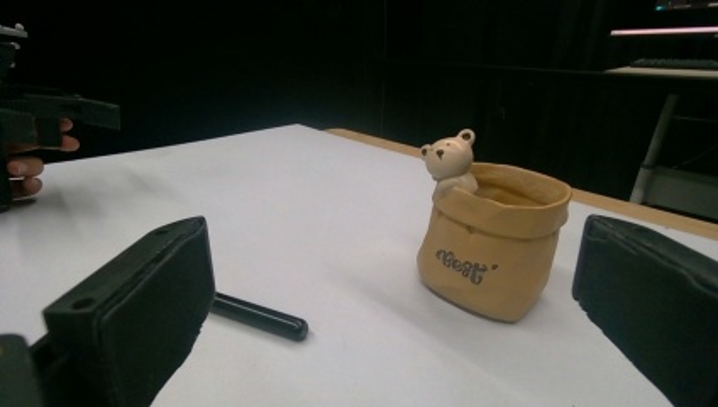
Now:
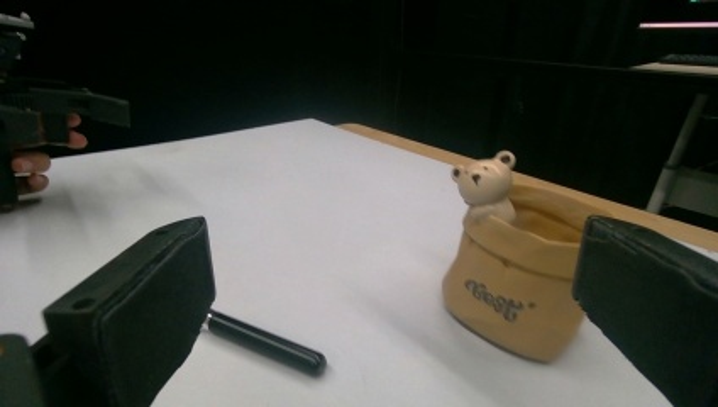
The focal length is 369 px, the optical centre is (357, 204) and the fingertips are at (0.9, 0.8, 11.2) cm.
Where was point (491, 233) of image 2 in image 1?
[456, 203]
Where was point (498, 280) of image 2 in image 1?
[464, 247]
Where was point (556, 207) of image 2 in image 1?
[517, 183]
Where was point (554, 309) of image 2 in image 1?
[515, 269]
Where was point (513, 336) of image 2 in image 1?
[480, 299]
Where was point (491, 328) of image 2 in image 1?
[461, 293]
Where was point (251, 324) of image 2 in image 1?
[238, 298]
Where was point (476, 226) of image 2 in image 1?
[443, 198]
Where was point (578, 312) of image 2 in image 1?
[541, 274]
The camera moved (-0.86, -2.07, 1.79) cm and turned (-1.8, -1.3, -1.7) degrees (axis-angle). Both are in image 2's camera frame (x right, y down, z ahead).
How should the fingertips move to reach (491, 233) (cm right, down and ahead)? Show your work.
In image 1: (456, 203)
Lens distortion: small
Without the rotation = (456, 203) rotated by (1.8, 1.3, 1.7) degrees = (465, 194)
Parallax in y = 194 - 233 = -39 px
Pixels from centre = 194 - 204 = -10 px
Depth = (focal length · move down - pixels from centre · move ahead) / parallax = (369 · (-2.07) - (-10) · 1.79) / (-39) = (-763.83 - (-17.9)) / (-39) = -745.93 / (-39) = 19.1 cm
Right of the camera = (x - centre x) · depth / focal length = (491 - 357) · 19.1 / 369 = 6.9 cm
Down from the camera = (y - centre y) · depth / focal length = (233 - 204) · 19.1 / 369 = 1.5 cm
Offset = (right, down, depth) - fingertips = (6.9, 1.5, 19.1) - (0.9, 0.8, 11.2) = (6.0, 0.7, 7.9) cm
Would closing now pinch that exact spot? no
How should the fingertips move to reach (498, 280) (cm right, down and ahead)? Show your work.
In image 1: (464, 247)
Lens distortion: small
Without the rotation = (464, 247) rotated by (1.8, 1.3, 1.7) degrees = (472, 239)
Parallax in y = 239 - 280 = -41 px
Pixels from centre = 239 - 204 = 35 px
Depth = (focal length · move down - pixels from centre · move ahead) / parallax = (369 · (-2.07) - 35 · 1.79) / (-41) = (-763.83 - 62.65) / (-41) = -826.48 / (-41) = 20.2 cm
Right of the camera = (x - centre x) · depth / focal length = (498 - 357) · 20.2 / 369 = 7.7 cm
Down from the camera = (y - centre y) · depth / focal length = (280 - 204) · 20.2 / 369 = 4.2 cm
Offset = (right, down, depth) - fingertips = (7.7, 4.2, 20.2) - (0.9, 0.8, 11.2) = (6.8, 3.4, 9.0) cm
Would closing now pinch that exact spot? no
